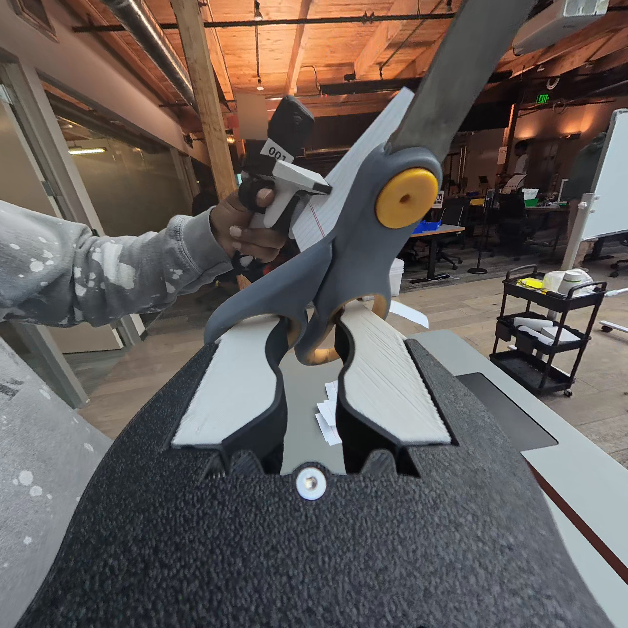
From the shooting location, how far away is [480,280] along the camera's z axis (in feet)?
11.594

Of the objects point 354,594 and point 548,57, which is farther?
point 548,57

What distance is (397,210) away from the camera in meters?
0.080

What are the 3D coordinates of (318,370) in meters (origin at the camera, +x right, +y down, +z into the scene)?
(0.016, 0.192, 0.889)

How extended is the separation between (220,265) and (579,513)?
712mm

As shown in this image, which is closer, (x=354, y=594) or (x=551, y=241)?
(x=354, y=594)

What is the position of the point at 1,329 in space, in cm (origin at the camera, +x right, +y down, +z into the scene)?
(-303.0, 15.1, 255.7)

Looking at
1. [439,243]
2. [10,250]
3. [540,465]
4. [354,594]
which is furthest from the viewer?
[439,243]

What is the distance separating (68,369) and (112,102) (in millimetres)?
3241

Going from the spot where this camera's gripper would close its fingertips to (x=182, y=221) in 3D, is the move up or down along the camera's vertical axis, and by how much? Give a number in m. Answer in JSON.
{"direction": "up", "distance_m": 0.102}

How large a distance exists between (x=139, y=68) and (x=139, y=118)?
950mm

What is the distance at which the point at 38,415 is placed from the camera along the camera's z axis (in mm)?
184

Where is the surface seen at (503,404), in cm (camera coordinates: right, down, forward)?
(48.7, 23.3, 67.8)

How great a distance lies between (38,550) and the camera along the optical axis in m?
0.148

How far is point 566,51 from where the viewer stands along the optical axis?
4873mm

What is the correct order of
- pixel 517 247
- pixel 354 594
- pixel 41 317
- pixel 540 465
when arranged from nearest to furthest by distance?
1. pixel 354 594
2. pixel 41 317
3. pixel 540 465
4. pixel 517 247

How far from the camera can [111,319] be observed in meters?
0.397

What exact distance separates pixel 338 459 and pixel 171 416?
1.998 ft

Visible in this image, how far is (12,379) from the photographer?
0.185m

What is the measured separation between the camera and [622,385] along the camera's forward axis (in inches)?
65.07

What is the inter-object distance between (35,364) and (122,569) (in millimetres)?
3407

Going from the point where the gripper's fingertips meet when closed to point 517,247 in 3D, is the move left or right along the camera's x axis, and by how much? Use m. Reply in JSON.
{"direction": "right", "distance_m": 3.582}

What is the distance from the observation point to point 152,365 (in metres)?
2.437

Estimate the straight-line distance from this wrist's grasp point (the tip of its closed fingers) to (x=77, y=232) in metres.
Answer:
0.392

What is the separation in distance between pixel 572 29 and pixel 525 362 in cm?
374.4

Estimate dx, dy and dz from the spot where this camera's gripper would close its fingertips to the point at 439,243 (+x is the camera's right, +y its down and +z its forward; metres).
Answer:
(1.895, -1.053, 3.818)
